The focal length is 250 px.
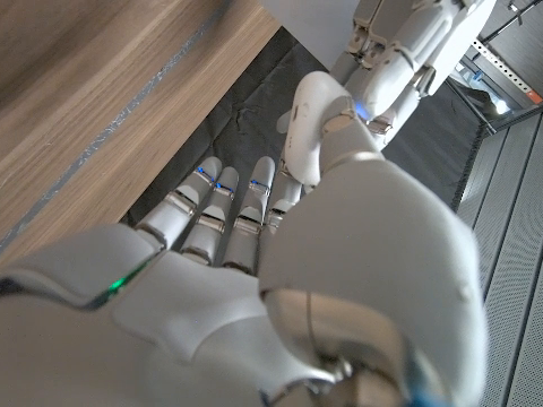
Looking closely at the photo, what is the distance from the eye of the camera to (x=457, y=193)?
0.946m

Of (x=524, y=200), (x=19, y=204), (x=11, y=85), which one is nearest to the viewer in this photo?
(x=11, y=85)

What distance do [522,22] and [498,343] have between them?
1666mm

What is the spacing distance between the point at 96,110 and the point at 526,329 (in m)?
1.782

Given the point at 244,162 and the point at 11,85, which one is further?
the point at 244,162

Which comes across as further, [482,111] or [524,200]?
[482,111]

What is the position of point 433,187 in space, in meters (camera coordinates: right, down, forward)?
(0.561, -0.051, 0.910)

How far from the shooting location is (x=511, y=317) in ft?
4.205

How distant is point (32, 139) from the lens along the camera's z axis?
24.0 centimetres

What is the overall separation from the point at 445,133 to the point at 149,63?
1046 mm

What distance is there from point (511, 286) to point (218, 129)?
65.34 inches

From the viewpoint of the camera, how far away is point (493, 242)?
1.587 m

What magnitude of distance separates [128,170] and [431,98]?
42.44 inches

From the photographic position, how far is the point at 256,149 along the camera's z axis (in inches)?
27.59

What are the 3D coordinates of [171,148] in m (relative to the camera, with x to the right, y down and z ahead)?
(-0.232, -0.117, 0.571)

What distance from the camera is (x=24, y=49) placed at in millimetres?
190

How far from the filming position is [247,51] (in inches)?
25.44

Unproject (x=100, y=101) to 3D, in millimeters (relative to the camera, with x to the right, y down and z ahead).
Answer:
(-206, -113, 293)

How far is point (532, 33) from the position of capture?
159.7 centimetres

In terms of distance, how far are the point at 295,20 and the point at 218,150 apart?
13.61 inches

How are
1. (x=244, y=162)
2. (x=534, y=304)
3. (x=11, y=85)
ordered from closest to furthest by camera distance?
(x=11, y=85), (x=244, y=162), (x=534, y=304)

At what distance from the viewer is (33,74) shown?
20.7cm

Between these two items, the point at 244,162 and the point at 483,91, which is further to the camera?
the point at 483,91
